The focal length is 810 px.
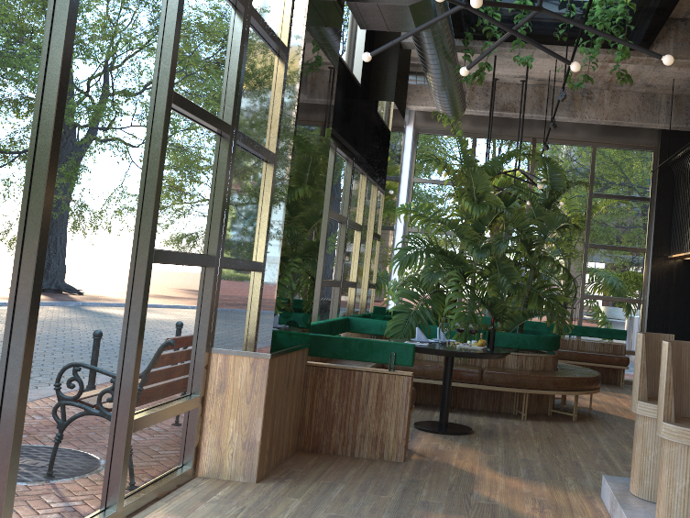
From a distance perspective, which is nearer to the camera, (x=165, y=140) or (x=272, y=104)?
(x=165, y=140)

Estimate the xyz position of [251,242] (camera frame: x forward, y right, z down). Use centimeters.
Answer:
(514, -57, -11)

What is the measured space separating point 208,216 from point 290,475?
1.73 meters

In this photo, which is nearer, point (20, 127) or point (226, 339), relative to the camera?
point (20, 127)

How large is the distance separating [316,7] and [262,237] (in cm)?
157

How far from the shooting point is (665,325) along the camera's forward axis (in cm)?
1220

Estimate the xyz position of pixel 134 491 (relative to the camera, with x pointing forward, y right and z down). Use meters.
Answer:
(4.45, -1.08, 1.21)

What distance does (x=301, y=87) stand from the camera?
204 inches

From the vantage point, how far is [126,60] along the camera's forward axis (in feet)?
12.6

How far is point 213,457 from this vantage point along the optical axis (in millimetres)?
5125

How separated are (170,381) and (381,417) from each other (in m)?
1.77

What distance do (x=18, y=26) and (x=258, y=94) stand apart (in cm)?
223

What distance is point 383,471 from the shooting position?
5.59 metres

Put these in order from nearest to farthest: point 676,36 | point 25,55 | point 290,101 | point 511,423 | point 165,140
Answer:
point 25,55 < point 165,140 < point 290,101 < point 511,423 < point 676,36

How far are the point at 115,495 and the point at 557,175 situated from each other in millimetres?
6719

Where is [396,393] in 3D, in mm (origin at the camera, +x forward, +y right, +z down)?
(5936, 378, 974)

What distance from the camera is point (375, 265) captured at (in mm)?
9024

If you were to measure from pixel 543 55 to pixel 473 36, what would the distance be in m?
0.86

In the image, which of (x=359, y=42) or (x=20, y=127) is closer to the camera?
(x=20, y=127)

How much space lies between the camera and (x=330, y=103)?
6.00m

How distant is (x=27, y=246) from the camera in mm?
3212

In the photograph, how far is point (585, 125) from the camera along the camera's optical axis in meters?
12.7

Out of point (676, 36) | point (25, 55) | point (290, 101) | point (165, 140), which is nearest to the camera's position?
point (25, 55)
